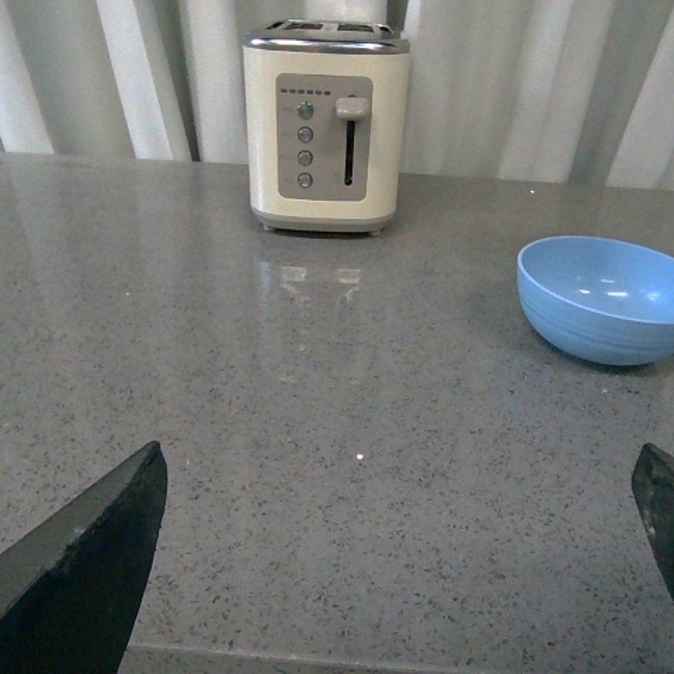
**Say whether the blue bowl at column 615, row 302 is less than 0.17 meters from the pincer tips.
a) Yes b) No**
b) No

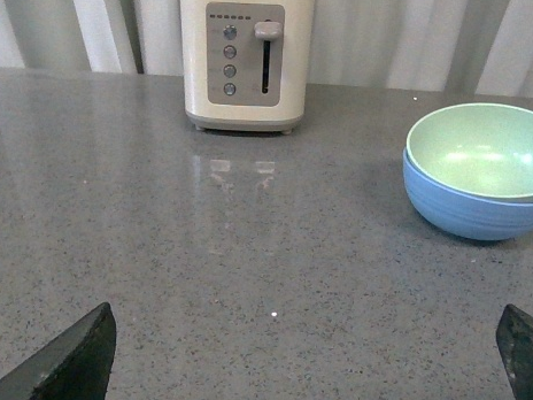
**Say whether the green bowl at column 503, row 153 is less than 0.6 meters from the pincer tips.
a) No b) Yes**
b) Yes

